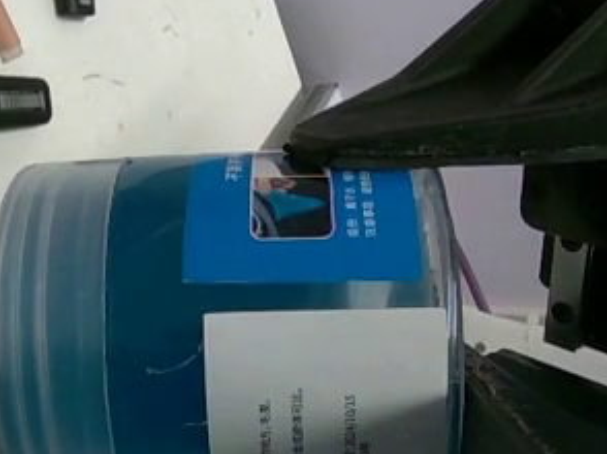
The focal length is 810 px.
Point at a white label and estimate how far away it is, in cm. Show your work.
Position in the image: (329, 401)
Edges: (208, 414), (449, 408)
Span in the image = sqrt((449 - 208)^2 + (414 - 408)^2) = 241 px
Real span: about 3.6 cm
Distance from the camera = focal length * real span / span in the image = 810 * 3.6 / 241 = 12.1 cm
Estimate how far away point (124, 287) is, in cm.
11.9
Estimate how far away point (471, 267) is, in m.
0.836
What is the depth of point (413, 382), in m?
0.119
